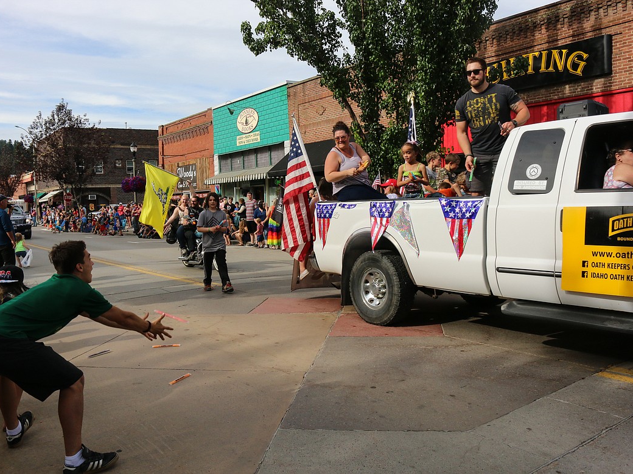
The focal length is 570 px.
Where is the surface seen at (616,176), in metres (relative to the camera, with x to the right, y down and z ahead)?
(2.43, -0.49, 4.70)

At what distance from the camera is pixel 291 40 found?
14.4 meters

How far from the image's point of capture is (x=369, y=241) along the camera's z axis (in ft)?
22.3

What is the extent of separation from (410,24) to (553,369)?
10520mm

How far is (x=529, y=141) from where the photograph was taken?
17.6 ft

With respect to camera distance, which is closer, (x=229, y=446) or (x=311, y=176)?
(x=229, y=446)

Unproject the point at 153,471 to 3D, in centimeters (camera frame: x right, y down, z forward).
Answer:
(-98, 141, 342)

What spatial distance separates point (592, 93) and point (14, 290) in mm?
14357

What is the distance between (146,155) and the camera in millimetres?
62104

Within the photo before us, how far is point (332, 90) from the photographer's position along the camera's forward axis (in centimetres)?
1527

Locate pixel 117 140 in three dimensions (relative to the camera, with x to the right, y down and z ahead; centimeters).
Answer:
(-2100, -1022, 5967)

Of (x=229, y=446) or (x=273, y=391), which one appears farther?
(x=273, y=391)

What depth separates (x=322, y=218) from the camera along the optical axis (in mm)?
7458

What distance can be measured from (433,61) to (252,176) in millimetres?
16245

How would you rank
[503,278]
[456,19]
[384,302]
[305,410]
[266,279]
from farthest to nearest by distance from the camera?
[456,19] > [266,279] > [384,302] > [503,278] > [305,410]

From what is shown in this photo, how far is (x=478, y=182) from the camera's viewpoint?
21.2ft

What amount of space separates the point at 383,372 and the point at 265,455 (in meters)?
1.75

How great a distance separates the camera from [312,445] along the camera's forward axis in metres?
3.65

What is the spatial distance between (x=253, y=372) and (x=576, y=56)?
43.3ft

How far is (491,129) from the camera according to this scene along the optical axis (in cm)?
644

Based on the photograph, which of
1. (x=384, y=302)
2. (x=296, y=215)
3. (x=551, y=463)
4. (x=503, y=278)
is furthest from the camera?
(x=296, y=215)

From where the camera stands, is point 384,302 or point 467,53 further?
point 467,53

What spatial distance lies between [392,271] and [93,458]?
12.5 feet
